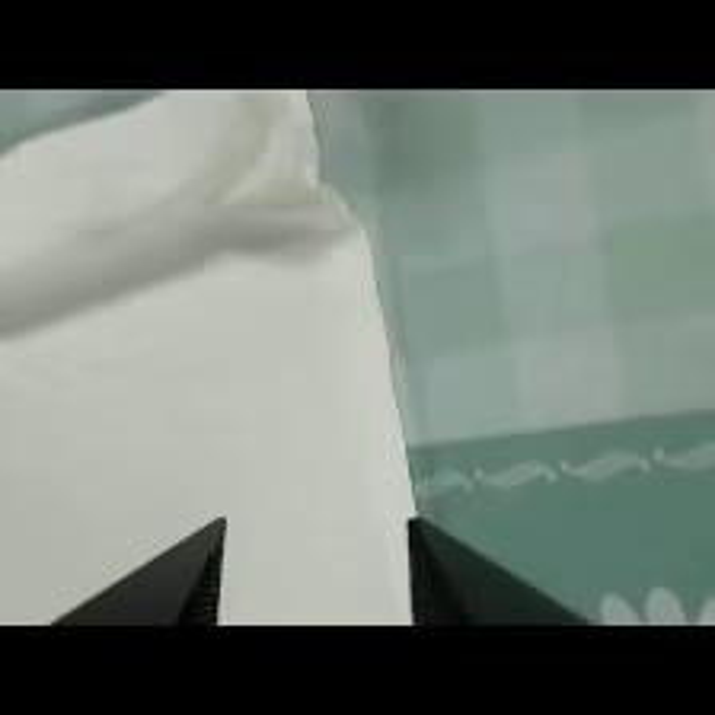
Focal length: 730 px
**Question:** Camera distance of the spot at [620, 604]? Report lengths in millimeters.
**Answer:** ~307 mm

**Question:** Camera distance of the spot at [576, 432]? Report lengths in millimeters.
**Answer:** ~305 mm

**Question:** Camera distance of the spot at [371, 458]? Report lengths in millimeters.
**Answer:** ~346 mm

**Question:** Camera distance of the spot at [413, 387]? Report lengths in millimeters.
**Answer:** ~333 mm

